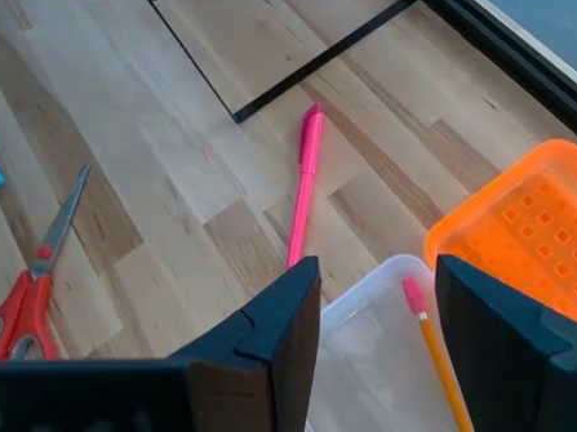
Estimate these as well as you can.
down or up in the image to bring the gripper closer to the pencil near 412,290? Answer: Down
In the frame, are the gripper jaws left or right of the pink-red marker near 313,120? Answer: Right
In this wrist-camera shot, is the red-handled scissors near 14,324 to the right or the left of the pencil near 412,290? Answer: Left
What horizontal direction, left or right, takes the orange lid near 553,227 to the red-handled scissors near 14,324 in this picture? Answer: Left
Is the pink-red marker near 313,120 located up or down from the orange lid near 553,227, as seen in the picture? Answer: Up
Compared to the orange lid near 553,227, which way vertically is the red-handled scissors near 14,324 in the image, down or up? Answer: Down
